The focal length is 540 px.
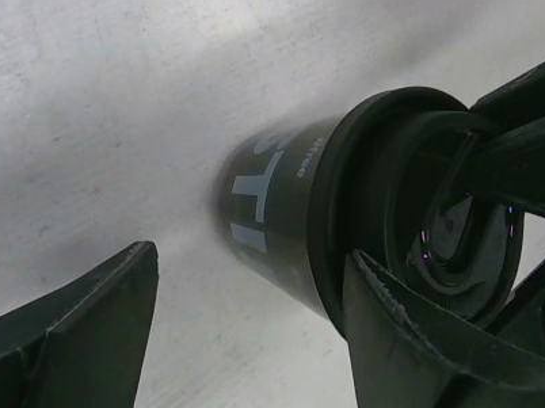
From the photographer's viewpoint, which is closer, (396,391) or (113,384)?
(396,391)

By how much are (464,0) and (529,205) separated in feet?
0.650

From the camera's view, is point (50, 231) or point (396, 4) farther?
point (396, 4)

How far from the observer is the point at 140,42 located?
21.4cm

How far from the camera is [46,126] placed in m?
0.198

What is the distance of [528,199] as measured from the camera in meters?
0.163

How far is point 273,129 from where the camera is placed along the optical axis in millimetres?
252

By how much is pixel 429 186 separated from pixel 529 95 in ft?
0.201

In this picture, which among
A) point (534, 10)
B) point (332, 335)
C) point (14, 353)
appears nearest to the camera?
point (14, 353)

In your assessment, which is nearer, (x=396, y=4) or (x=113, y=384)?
(x=113, y=384)

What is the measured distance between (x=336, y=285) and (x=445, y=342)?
72 mm

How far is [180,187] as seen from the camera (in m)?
0.230

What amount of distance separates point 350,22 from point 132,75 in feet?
0.390

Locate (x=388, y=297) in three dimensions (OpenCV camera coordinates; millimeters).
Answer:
(23, 18, 104)

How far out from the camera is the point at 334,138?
15.4 centimetres

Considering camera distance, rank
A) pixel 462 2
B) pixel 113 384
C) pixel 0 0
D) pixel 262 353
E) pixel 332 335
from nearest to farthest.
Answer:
pixel 113 384, pixel 0 0, pixel 262 353, pixel 332 335, pixel 462 2

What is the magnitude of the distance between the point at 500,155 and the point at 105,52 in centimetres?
14.9

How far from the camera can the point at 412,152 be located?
5.91 inches

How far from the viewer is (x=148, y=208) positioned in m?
0.223

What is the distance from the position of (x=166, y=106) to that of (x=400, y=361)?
0.166 meters

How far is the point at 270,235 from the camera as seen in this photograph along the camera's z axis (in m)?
0.183

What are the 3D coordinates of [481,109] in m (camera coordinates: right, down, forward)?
(0.075, -0.034, 0.192)

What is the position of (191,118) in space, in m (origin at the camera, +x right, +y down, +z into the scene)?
(-0.035, -0.037, 0.230)
